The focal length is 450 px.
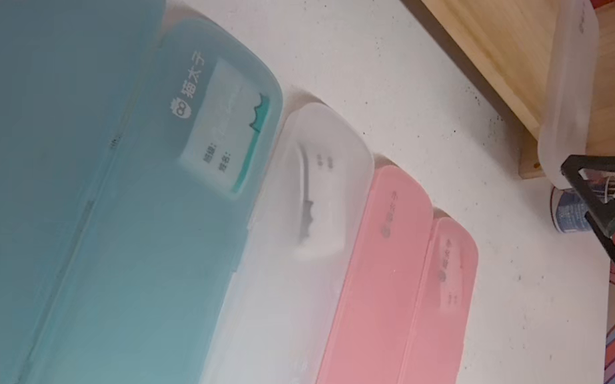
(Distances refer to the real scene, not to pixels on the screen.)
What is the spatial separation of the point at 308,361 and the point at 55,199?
0.548ft

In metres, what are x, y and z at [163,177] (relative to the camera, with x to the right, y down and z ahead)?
(-0.071, -0.005, 0.246)

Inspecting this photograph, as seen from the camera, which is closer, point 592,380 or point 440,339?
point 440,339

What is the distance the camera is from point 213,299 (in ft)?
0.83

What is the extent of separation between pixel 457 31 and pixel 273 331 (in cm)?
25.6

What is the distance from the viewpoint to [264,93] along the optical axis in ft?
0.95

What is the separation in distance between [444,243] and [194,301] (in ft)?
0.77

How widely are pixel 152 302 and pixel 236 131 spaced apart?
0.10 meters

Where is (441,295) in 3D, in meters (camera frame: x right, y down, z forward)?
(0.120, 0.087, 0.376)

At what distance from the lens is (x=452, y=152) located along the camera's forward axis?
43.9 centimetres

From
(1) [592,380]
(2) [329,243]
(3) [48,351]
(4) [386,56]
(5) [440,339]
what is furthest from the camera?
(1) [592,380]

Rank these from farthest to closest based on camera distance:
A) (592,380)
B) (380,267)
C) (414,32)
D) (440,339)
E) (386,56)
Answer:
(592,380)
(414,32)
(386,56)
(440,339)
(380,267)

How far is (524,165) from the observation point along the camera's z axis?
52.0cm

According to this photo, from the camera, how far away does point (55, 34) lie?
0.23m

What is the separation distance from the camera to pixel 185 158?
10.03 inches

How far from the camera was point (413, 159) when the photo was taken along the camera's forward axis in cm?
40.1

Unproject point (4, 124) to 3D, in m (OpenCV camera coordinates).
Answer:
(-0.121, -0.023, 0.210)

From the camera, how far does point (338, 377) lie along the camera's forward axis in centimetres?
30.2

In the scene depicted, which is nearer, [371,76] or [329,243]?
[329,243]

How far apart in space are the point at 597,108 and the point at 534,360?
0.937 feet

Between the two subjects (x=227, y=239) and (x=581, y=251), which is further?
(x=581, y=251)

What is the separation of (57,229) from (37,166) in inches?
1.02

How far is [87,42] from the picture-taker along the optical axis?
0.23 metres
